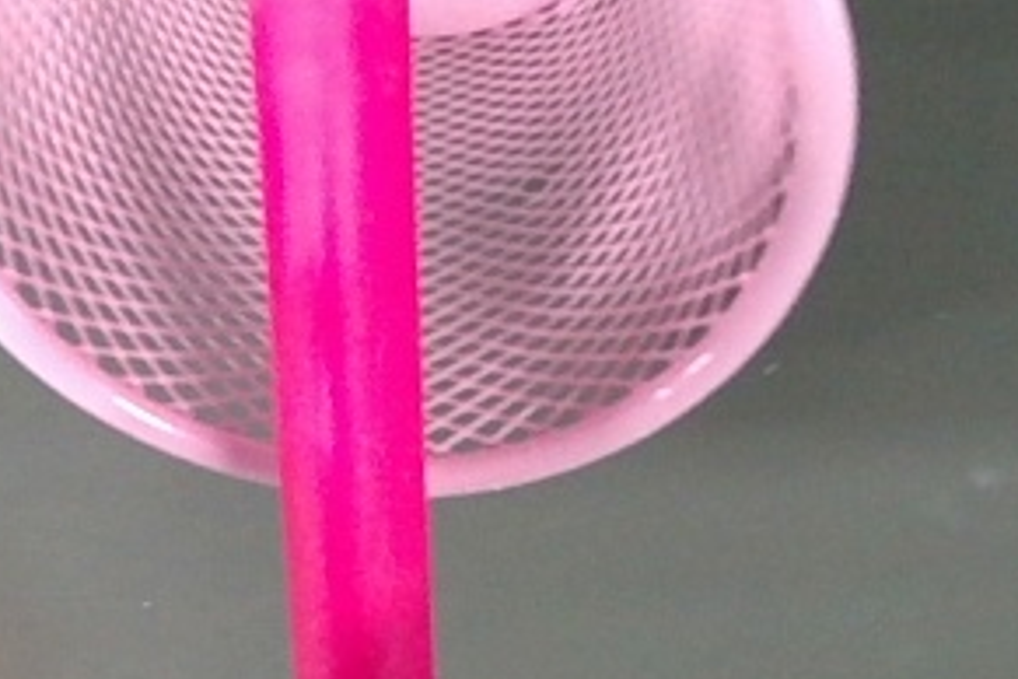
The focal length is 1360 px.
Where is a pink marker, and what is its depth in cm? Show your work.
Location: (330, 1)
Edges: (277, 397), (420, 391)
Apparent size = √((420 - 277)² + (397 - 391)²) = 143 px
Physical size ≈ 1.3 cm
Distance = focal length · physical size / apparent size = 1360 · 1.3 / 143 = 12.4 cm
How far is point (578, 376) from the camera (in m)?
0.150
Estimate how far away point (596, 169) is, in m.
0.171
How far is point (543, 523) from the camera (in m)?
0.305
